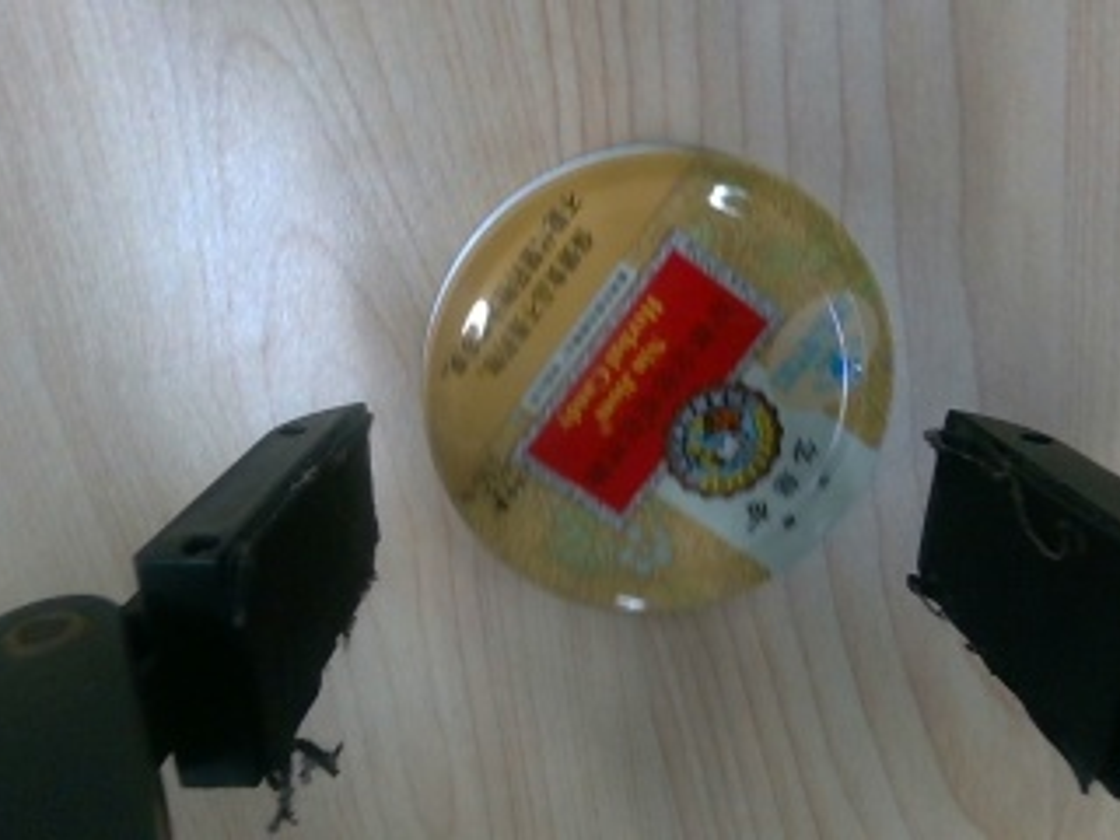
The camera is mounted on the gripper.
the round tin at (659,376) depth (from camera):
11.1 centimetres
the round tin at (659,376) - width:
6.9 centimetres
